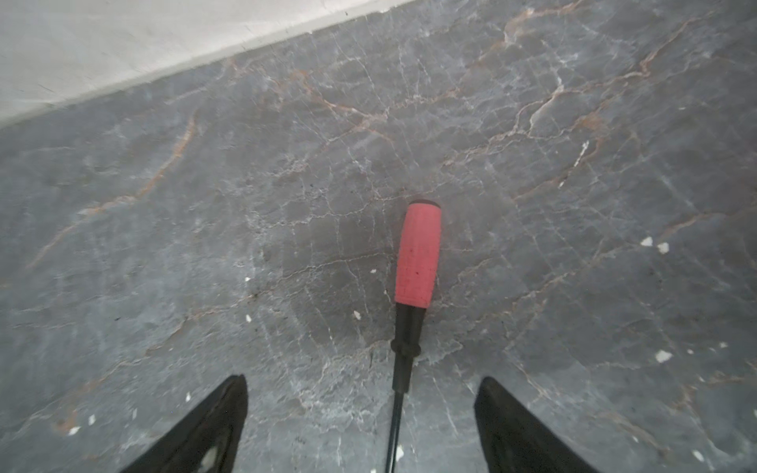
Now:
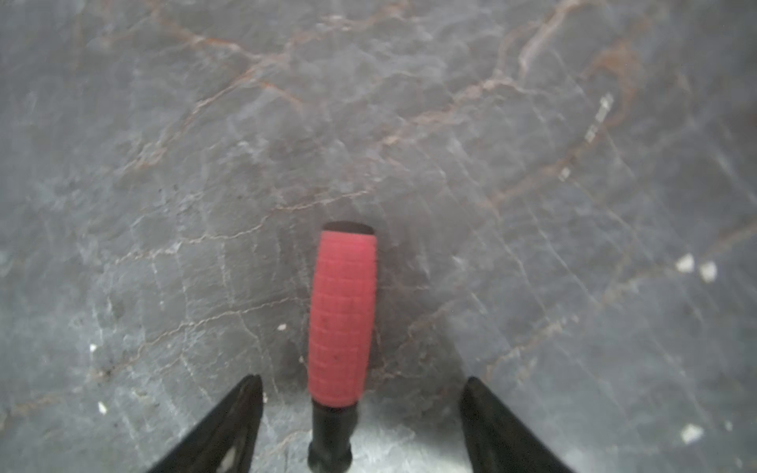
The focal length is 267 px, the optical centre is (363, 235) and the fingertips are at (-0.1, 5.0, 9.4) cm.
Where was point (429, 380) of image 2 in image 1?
[472, 310]
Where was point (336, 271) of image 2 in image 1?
[419, 224]
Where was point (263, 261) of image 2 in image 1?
[364, 230]
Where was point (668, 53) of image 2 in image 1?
[623, 119]
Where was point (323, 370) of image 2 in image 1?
[409, 281]
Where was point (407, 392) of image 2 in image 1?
[457, 317]
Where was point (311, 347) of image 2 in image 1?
[399, 271]
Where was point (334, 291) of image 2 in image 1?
[417, 235]
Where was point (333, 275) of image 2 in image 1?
[417, 226]
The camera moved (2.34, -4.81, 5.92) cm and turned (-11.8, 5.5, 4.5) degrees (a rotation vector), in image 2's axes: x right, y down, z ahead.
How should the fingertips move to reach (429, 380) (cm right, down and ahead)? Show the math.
Same point in image 1: (472, 310)
Lens distortion: small
Without the rotation = (472, 310) rotated by (11.8, -5.5, -4.5) degrees = (443, 245)
Parallax in y = 245 - 380 = -135 px
Pixels from centre = 245 - 235 = 10 px
Depth = (focal length * move down - pixels from centre * move ahead) / parallax = (267 * (-4.81) - 10 * 5.92) / (-135) = (-1284.27 - 59.2) / (-135) = -1343.47 / (-135) = 10.0 cm
Right of the camera ~ 2.5 cm
Down from the camera ~ 5.1 cm
From the fingertips = (right, down, depth) - fingertips = (2.5, 5.1, 10.0) - (-0.1, 5.0, 9.4) = (2.6, 0.1, 0.6) cm
Would closing now pinch that exact spot? maybe
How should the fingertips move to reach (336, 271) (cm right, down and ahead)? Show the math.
Same point in image 1: (419, 224)
Lens distortion: small
Without the rotation = (419, 224) rotated by (11.8, -5.5, -4.5) degrees = (391, 165)
Parallax in y = 165 - 271 = -106 px
Pixels from centre = 165 - 235 = -70 px
Depth = (focal length * move down - pixels from centre * move ahead) / parallax = (267 * (-4.81) - (-70) * 5.92) / (-106) = (-1284.27 - (-414.4)) / (-106) = -869.87 / (-106) = 8.2 cm
Right of the camera = (x - centre x) * depth / focal length = (336 - 363) * 8.2 / 267 = -0.8 cm
Down from the camera = (y - centre y) * depth / focal length = (271 - 235) * 8.2 / 267 = 1.1 cm
From the fingertips = (right, down, depth) - fingertips = (-0.8, 1.1, 8.2) - (-0.1, 5.0, 9.4) = (-0.7, -3.9, -1.2) cm
Would closing now pinch that exact spot? no
